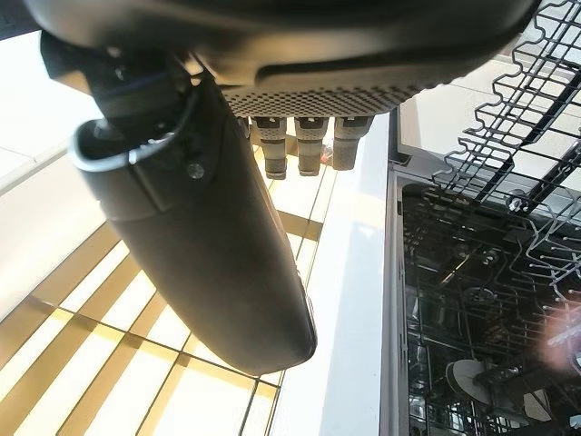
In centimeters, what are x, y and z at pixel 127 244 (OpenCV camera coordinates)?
(-3.7, 0.4, 6.4)

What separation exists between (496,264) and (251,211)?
2.010ft

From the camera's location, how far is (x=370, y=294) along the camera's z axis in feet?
0.933

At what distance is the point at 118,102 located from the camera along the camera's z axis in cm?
5.0

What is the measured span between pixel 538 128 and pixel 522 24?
495mm

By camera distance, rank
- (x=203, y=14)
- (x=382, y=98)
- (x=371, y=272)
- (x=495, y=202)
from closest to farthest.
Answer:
(x=203, y=14) → (x=382, y=98) → (x=371, y=272) → (x=495, y=202)

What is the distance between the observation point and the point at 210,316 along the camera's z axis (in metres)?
0.072

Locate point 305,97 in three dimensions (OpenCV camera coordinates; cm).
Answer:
(0.4, -3.2, 6.9)

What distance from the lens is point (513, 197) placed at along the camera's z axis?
1.564 feet

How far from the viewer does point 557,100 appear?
1.245 ft

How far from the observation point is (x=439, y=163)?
0.496m

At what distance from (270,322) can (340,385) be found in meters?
0.185

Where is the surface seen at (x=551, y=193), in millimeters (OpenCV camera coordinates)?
(450, -58, 472)

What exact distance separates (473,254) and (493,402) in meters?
0.248

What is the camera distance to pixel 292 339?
8.3 centimetres

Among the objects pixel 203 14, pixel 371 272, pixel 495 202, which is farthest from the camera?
pixel 495 202

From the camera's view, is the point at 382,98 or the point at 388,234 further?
the point at 388,234

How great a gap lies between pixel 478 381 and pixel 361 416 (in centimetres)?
31.4

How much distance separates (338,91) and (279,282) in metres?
0.049

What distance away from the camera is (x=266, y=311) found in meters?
0.074

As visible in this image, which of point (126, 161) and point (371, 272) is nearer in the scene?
point (126, 161)

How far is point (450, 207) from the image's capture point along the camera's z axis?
492 mm
